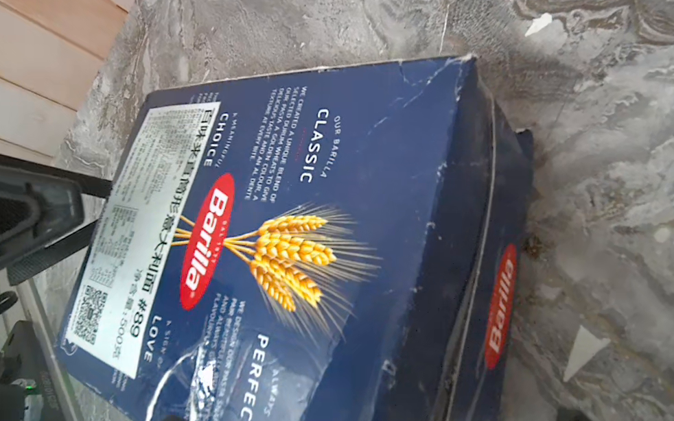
What's the distance from my viewpoint to pixel (625, 332) (inches)? Digits only.
=> 6
Depth-wise, which is further back, pixel (186, 302) or pixel (104, 46)?
=> pixel (104, 46)
Tell me the distance from the viewpoint to pixel (395, 265). (Unit: inches) Digits only.
=> 5
